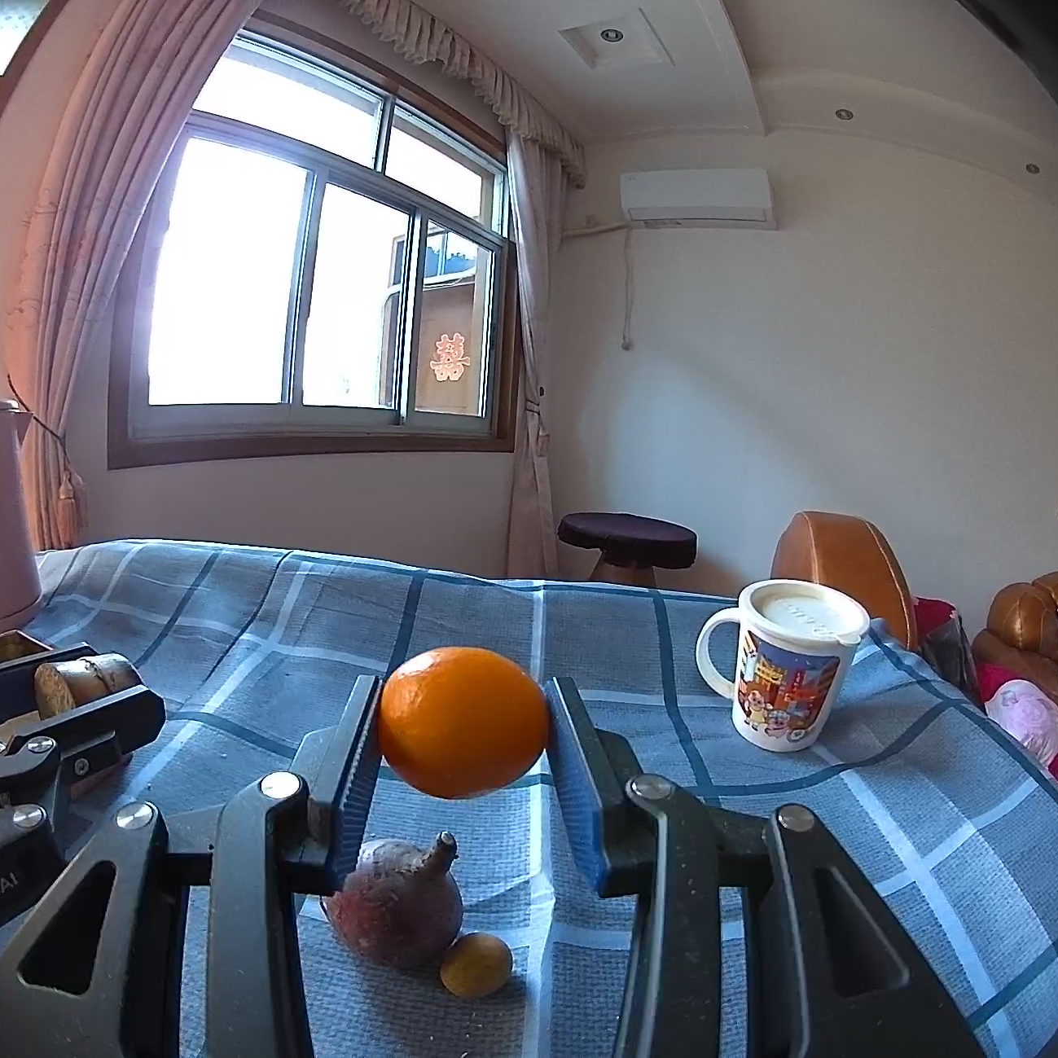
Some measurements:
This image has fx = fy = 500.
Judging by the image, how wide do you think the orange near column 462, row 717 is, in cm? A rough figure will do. around 4 centimetres
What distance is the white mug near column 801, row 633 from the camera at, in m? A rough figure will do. around 0.25 metres
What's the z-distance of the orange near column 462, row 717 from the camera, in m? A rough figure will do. around 0.10 metres
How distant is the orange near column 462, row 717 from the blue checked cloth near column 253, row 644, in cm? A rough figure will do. around 31 centimetres
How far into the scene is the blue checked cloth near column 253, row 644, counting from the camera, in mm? around 365 millimetres
